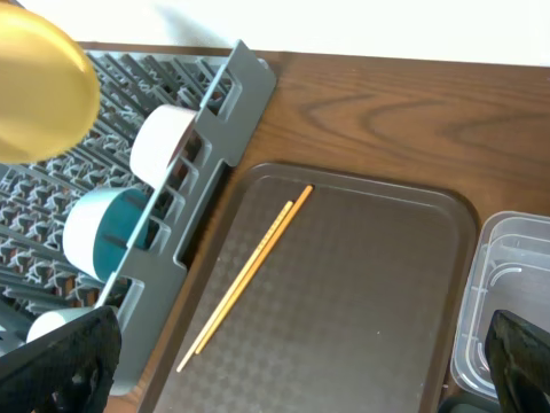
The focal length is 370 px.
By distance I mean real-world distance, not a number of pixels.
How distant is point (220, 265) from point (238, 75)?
24.9cm

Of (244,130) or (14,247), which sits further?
(14,247)

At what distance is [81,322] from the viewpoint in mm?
86

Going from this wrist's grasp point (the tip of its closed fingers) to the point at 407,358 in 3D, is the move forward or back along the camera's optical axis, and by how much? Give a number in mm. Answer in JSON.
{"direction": "forward", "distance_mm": 254}

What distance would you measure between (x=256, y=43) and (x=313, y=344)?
1.538 ft

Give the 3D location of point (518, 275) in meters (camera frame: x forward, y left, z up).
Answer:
(0.336, -0.231, -0.066)

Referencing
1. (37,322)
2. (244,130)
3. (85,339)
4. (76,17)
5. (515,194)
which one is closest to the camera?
(85,339)

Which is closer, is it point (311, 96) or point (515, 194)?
point (515, 194)

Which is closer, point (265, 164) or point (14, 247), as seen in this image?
point (265, 164)

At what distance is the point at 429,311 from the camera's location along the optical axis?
14.07 inches

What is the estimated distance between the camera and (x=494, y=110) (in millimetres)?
414

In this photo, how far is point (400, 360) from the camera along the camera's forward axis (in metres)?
0.350

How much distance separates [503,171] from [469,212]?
61 mm

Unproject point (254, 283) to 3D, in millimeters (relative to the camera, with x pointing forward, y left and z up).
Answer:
(445, 23, -92)

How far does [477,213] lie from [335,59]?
304 mm

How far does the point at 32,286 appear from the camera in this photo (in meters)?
0.560

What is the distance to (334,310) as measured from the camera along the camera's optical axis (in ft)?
1.296

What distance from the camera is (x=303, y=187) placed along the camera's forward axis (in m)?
0.471

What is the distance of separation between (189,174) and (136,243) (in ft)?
0.337

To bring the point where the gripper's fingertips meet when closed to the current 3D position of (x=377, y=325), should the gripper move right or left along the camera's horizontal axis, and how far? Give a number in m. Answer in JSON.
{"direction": "right", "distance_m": 0.099}

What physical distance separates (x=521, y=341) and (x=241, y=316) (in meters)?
0.381

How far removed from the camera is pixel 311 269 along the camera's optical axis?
1.392 feet

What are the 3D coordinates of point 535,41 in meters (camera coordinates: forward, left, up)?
(0.390, -0.289, 0.182)

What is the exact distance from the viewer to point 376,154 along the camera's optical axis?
452 millimetres

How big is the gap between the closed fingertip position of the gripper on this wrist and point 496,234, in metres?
0.243

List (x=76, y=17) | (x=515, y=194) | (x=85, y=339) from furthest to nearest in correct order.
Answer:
(x=76, y=17) → (x=515, y=194) → (x=85, y=339)

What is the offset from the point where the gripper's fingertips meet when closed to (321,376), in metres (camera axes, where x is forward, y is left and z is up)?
(0.279, -0.042, -0.138)
